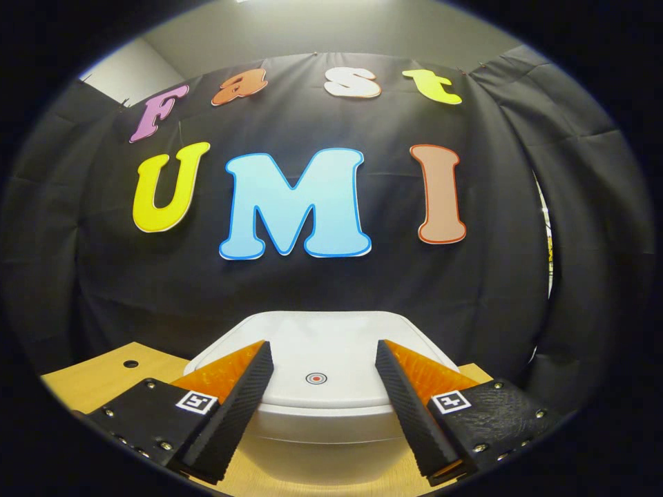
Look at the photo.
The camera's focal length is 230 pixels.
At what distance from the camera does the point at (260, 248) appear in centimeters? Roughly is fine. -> 47 cm
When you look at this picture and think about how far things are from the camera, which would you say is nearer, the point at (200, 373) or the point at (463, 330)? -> the point at (200, 373)
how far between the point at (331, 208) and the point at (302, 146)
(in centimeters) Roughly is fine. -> 21 cm
